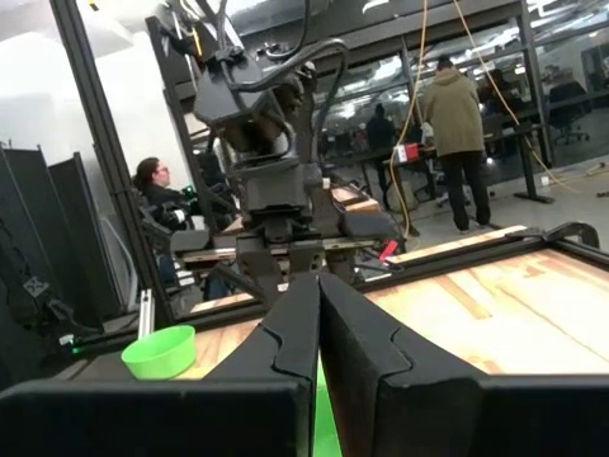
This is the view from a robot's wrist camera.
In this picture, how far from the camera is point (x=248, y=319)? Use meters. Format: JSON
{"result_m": 0.771}
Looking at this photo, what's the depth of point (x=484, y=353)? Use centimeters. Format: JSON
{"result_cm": 48.2}
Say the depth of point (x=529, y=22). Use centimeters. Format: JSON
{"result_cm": 363.2}
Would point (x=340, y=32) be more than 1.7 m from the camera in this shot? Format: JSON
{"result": true}
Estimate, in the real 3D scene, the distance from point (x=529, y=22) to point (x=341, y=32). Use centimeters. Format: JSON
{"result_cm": 162.1}
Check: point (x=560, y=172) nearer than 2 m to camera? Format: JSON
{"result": false}
